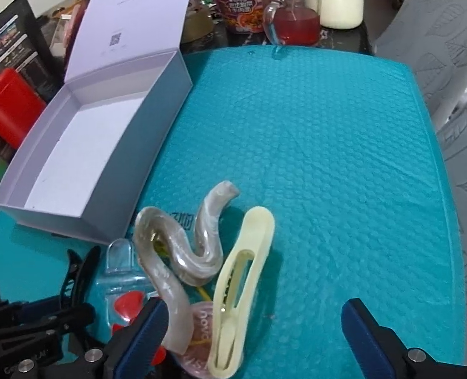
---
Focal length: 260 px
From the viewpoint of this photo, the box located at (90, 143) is 0.31 metres away.
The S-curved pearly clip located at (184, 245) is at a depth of 0.16 metres.
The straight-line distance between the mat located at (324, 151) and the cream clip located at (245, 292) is 0.14 metres.
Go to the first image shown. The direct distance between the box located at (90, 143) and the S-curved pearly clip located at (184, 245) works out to 0.24 metres.
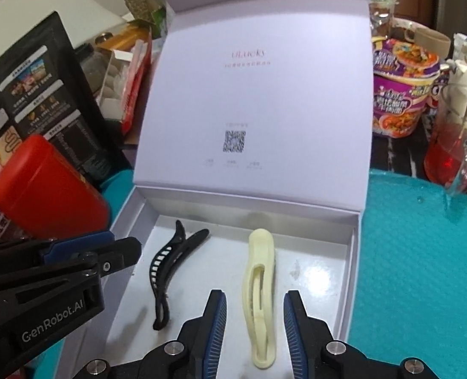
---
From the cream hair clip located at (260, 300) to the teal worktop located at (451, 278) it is 0.18 metres.
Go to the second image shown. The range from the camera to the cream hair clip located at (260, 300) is 0.19 metres.
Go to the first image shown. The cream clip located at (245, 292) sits 0.14 metres from the camera.
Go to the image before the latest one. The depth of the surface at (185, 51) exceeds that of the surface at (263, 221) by 0.25 metres.
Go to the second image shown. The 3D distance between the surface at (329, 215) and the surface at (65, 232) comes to 0.29 metres.
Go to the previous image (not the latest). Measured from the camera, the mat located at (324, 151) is 0.22 metres away.
